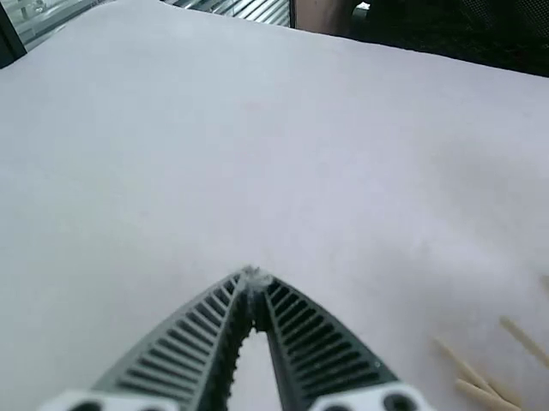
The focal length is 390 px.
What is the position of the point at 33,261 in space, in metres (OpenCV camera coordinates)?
(-0.142, 0.037, 0.238)

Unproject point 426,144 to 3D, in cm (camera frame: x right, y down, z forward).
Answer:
(12.1, -4.3, 29.5)

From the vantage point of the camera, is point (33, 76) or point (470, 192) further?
point (33, 76)

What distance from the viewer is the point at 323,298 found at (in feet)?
0.725

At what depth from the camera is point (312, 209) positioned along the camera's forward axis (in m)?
0.259

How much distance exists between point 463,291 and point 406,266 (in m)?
0.033

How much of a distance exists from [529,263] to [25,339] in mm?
289

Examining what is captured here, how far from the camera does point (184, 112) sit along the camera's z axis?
1.055 feet

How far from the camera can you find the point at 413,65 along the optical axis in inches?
14.19

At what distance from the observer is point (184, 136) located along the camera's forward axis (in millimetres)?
304

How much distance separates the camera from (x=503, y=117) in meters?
0.311

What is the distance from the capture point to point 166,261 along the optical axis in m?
0.237

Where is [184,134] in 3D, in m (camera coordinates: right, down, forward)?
(-0.065, -0.052, 0.305)

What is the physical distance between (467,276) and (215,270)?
0.485 ft

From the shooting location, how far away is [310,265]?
0.767 ft

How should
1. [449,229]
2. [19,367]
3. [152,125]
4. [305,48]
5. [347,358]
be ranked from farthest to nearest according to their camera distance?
[305,48]
[152,125]
[449,229]
[19,367]
[347,358]

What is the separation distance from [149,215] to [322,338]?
18.5 centimetres

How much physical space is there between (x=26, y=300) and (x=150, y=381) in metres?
0.178

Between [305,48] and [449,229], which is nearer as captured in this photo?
[449,229]

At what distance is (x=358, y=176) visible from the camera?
0.276m

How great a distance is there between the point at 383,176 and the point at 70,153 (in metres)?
0.231

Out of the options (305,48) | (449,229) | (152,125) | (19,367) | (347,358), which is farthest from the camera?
(305,48)
